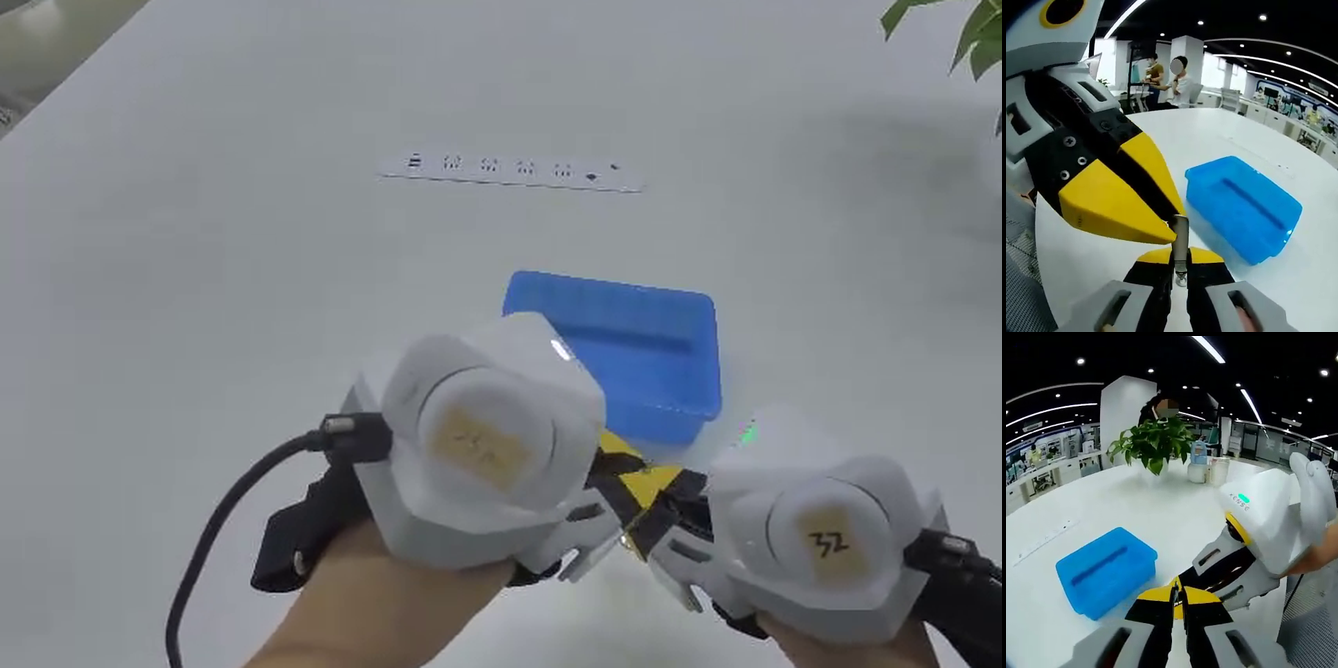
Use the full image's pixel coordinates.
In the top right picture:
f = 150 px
Q1. Estimate the distance between the camera and the container at 1246,208.
A1. 21.7 centimetres

Q2. Depth order question: does pixel 1190,128 come after pixel 1179,77 going away from the camera? (Y/N)
A2. N

Q3. How far off is pixel 1083,267 from whoever took this picture?
A3. 12.0 centimetres

